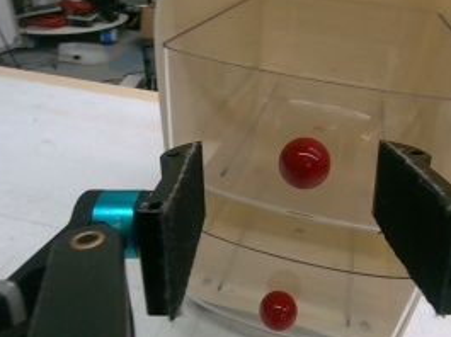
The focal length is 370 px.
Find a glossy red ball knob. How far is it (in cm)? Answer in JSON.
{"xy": [278, 305], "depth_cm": 16.5}
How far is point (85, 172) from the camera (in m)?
0.335
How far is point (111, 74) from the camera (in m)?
2.240
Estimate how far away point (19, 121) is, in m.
0.404
